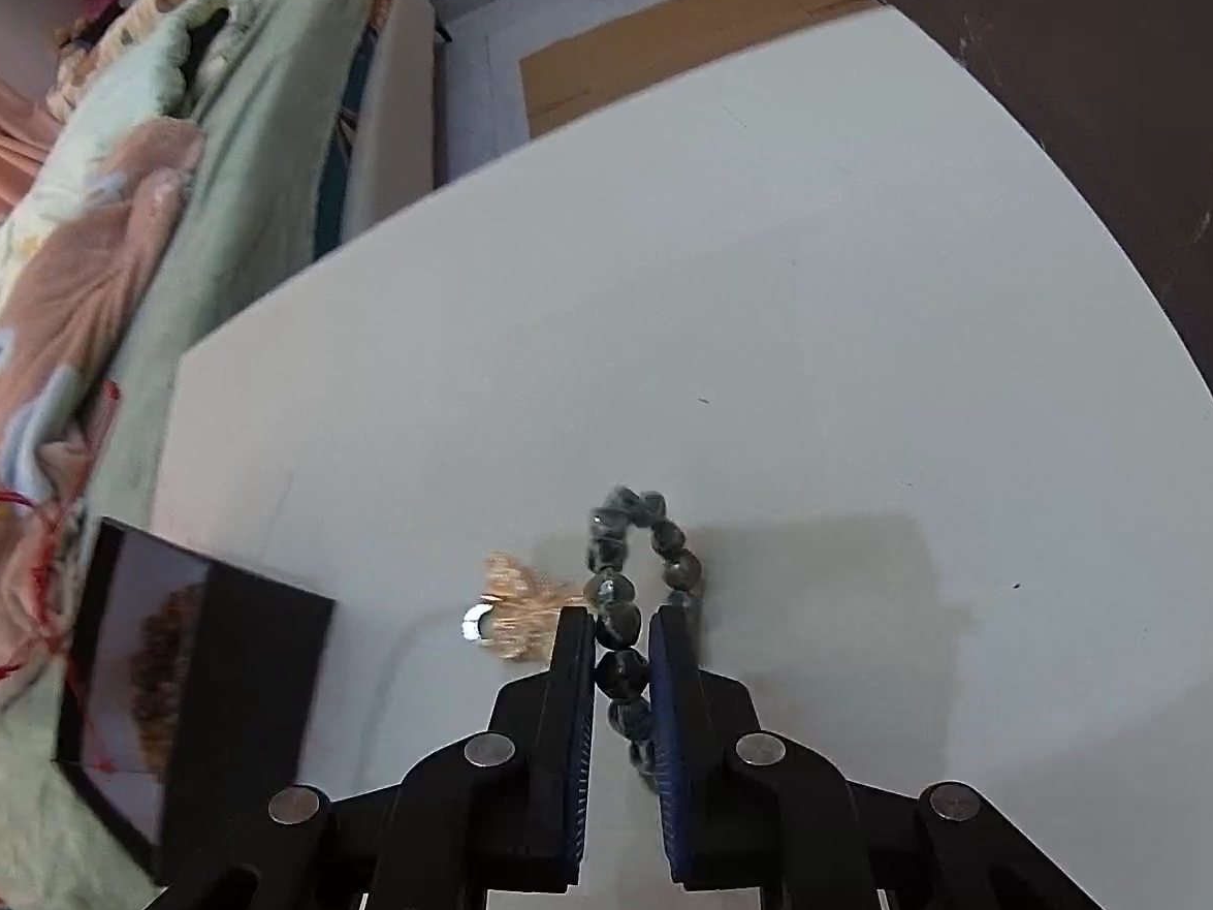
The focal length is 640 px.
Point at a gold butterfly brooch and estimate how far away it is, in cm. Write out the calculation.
Position in the image: (516, 607)
Opposite edges: (502, 656), (538, 572)
Size in the image = √((538 - 502)² + (656 - 572)²) = 91 px
True size ≈ 2.7 cm
Depth = focal length · true size / size in the image = 640 · 2.7 / 91 = 19.0 cm
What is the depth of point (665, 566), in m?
0.166
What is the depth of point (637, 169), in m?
0.231
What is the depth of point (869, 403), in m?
0.164
